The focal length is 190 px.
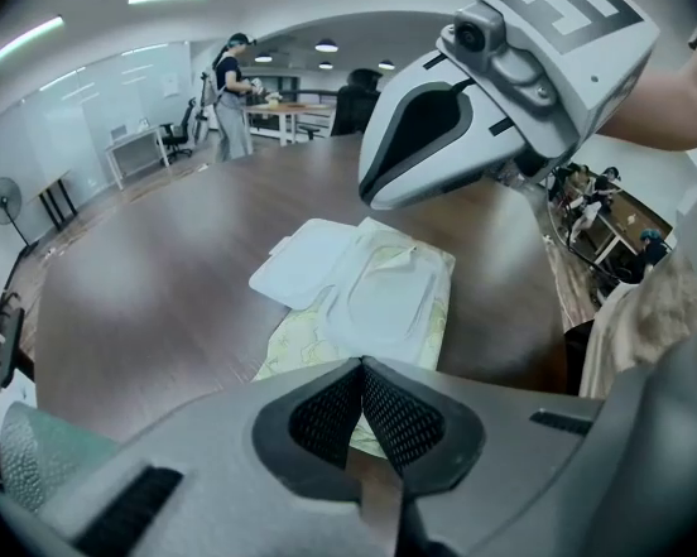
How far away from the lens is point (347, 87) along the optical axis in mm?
1040

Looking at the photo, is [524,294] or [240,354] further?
[524,294]

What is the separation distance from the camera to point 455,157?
85mm

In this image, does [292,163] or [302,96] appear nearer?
[292,163]

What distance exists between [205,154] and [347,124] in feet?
9.750

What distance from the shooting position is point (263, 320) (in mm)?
173

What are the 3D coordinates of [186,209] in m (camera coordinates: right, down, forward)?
(-0.294, -0.120, 0.273)

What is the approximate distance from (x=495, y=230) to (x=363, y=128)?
1659 millimetres

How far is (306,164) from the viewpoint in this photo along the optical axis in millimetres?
436

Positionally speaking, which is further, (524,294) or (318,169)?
(318,169)

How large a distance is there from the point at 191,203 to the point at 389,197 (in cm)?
37.1

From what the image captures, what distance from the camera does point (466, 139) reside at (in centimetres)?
7.7

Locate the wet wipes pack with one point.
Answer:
(379, 307)

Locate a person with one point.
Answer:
[234, 73]

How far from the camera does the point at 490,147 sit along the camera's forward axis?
72 mm

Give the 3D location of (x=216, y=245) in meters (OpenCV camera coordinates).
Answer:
(-0.177, -0.042, 0.226)

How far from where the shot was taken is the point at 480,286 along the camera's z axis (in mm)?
228

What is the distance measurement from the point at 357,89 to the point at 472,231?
1.572 metres

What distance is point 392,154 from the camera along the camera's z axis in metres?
0.114
